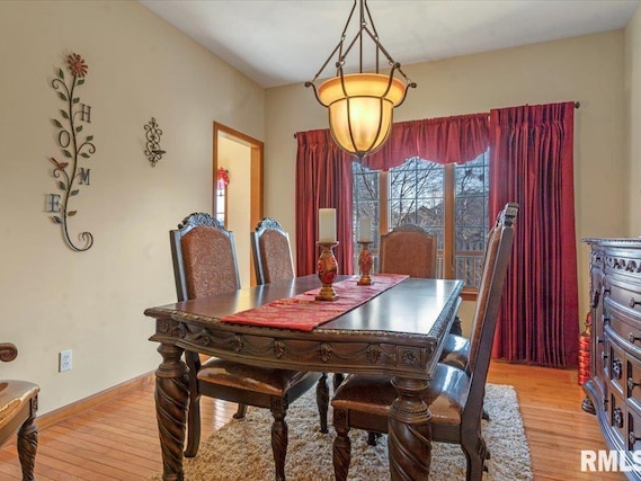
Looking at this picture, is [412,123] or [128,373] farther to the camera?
[412,123]

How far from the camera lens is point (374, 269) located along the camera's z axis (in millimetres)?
4157

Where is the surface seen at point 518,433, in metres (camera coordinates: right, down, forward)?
(1.07, 1.04, 2.22)

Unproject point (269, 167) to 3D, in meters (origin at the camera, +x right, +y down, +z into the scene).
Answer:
(-0.58, -0.83, 4.59)

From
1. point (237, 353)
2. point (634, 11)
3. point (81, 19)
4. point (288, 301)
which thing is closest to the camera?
point (237, 353)

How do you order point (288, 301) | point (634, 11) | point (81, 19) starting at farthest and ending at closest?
point (634, 11)
point (81, 19)
point (288, 301)

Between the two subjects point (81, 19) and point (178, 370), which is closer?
point (178, 370)

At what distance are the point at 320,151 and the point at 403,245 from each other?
154 cm

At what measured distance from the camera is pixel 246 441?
210cm

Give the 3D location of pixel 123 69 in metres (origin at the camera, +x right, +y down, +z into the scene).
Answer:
(-1.37, -1.19, 2.79)

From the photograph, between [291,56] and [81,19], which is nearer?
[81,19]

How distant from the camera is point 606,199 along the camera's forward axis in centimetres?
338

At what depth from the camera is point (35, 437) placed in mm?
1562

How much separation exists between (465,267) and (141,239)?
2833 mm

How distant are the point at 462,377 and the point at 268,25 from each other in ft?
9.52

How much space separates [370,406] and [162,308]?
88 centimetres

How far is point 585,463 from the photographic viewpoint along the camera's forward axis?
195 centimetres

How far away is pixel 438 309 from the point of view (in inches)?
64.1

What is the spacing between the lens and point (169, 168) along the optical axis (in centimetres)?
320

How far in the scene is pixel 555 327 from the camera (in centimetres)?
341

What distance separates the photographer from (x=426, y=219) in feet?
13.1

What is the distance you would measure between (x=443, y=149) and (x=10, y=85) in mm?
3225

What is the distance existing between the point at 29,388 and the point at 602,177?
404cm
